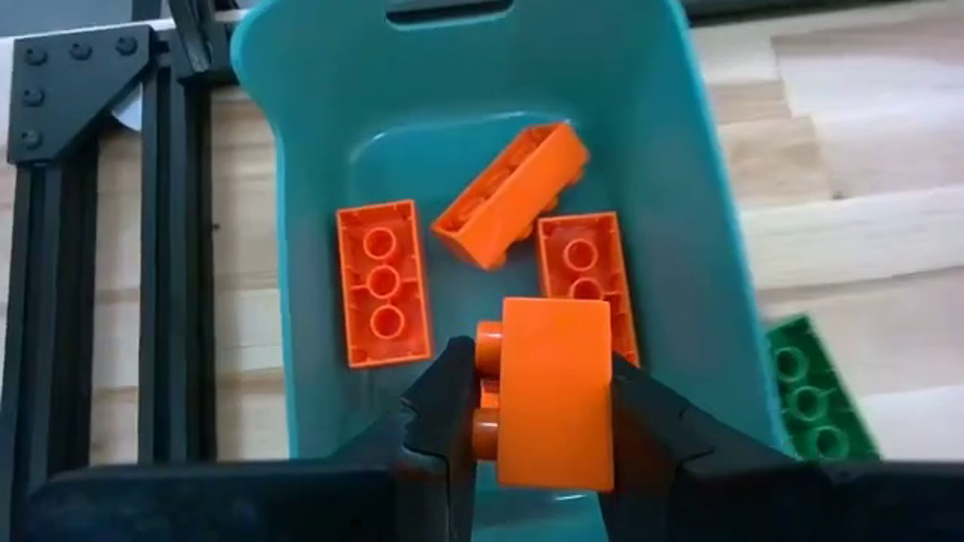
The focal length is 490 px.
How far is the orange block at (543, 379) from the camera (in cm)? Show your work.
Physical span ≈ 3.2 cm
Endpoints: (543, 298), (543, 488)
Span in the image = 488 - 298 = 190 px
Distance = focal length · physical span / span in the image = 490 · 3.2 / 190 = 8.3 cm
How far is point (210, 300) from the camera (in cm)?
21.5
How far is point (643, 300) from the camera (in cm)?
19.3
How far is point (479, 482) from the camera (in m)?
0.196
